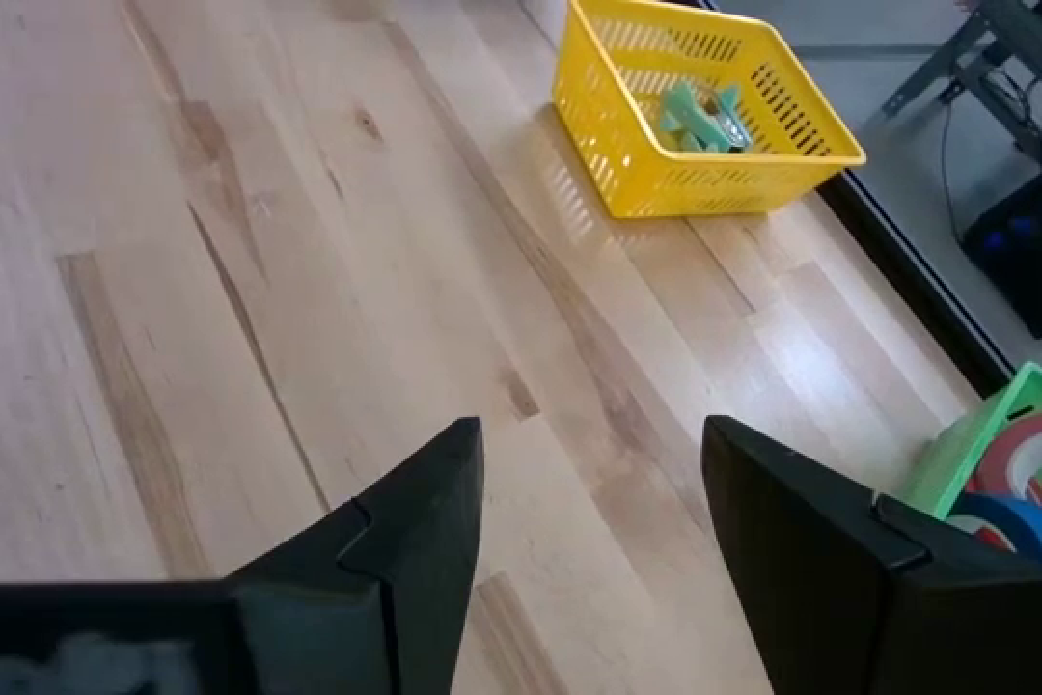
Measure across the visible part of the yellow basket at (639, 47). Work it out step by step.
True size ≈ 15.5 cm
Edges: (558, 109), (830, 109)
Size in the image = 830 − 558 = 272 px
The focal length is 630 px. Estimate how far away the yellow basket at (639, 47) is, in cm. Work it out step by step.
Distance = focal length × true size / size in the image = 630 × 15.5 / 272 = 35.9 cm
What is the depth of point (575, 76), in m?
0.315
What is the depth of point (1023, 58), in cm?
233.2
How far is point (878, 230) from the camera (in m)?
0.392
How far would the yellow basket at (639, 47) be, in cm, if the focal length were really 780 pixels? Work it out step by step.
Distance = focal length × true size / size in the image = 780 × 15.5 / 272 = 44.4 cm
